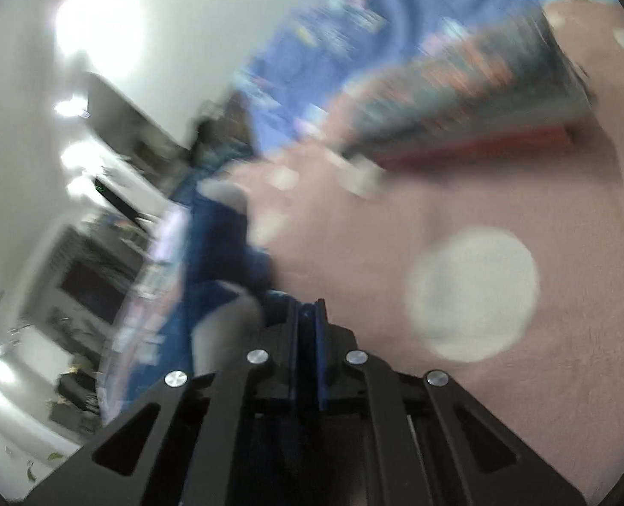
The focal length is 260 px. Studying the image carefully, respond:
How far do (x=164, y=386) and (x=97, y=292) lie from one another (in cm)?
587.7

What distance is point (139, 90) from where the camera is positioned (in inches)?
56.31

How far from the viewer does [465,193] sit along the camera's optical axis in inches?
6.16

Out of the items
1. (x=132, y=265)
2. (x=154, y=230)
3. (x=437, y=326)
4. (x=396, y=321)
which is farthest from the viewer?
(x=132, y=265)

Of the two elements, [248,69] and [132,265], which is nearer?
[248,69]

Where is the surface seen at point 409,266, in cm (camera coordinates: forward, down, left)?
(16.0, 0.9, -6.2)

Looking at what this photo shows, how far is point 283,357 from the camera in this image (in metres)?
0.083

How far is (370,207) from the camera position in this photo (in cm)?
23.0

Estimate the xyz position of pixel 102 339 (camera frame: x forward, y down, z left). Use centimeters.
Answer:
(345.2, 165.7, 376.5)

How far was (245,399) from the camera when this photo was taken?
0.203 ft

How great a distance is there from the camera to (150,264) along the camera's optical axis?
1098mm

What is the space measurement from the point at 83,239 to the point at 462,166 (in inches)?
215.53

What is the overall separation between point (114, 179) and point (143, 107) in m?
1.807

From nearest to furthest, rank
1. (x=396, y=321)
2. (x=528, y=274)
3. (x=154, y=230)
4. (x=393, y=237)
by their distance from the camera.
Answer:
1. (x=528, y=274)
2. (x=396, y=321)
3. (x=393, y=237)
4. (x=154, y=230)

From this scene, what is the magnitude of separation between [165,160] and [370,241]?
4288 mm

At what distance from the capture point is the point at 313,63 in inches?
32.29

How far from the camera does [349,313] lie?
0.589 feet

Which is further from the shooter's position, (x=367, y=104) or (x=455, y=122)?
(x=367, y=104)

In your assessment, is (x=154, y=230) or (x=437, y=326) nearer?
(x=437, y=326)

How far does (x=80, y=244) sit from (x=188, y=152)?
4.244m

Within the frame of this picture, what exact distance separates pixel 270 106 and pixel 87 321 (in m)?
5.106

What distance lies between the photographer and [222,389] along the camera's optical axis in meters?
0.065

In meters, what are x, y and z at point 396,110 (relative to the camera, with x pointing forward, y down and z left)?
(0.187, -0.117, -0.072)
